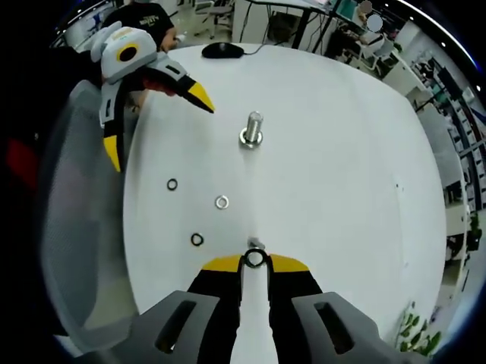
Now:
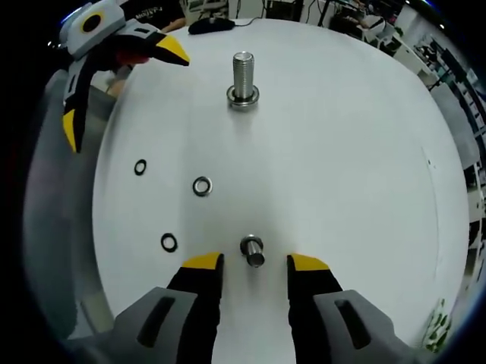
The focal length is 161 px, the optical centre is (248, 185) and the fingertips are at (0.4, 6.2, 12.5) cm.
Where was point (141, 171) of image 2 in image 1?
[173, 188]
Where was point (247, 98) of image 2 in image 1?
[254, 141]
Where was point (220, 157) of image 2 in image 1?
[234, 183]
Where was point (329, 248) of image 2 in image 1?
[313, 253]
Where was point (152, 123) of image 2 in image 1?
[177, 148]
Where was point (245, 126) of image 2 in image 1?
[252, 160]
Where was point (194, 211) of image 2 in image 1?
[216, 219]
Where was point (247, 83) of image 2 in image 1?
[256, 132]
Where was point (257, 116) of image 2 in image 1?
[260, 153]
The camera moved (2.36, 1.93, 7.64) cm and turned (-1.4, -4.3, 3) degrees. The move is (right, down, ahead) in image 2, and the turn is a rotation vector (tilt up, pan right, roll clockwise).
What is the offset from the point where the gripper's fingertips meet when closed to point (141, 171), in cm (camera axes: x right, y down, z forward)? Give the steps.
Match in image 1: (173, 188)
Lens distortion: too large to triangulate
Depth by eye ≈ 14.9 cm
Right of the camera ≈ -11.7 cm
Down from the camera ≈ -1.5 cm
Offset = (right, down, depth) - fingertips = (-11.7, -1.5, 14.9) - (0.4, 6.2, 12.5) = (-12.1, -7.7, 2.4) cm
Would closing now pinch that exact spot? no
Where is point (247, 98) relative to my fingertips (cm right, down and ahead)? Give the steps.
Match in image 1: (254, 141)
Lens distortion: too large to triangulate
Depth by eye ≈ 15.3 cm
Right of the camera ≈ -0.1 cm
Down from the camera ≈ -9.3 cm
Offset = (right, down, depth) - fingertips = (-0.1, -9.3, 15.3) - (0.4, 6.2, 12.5) = (-0.5, -15.5, 2.8) cm
Would closing now pinch that exact spot? no
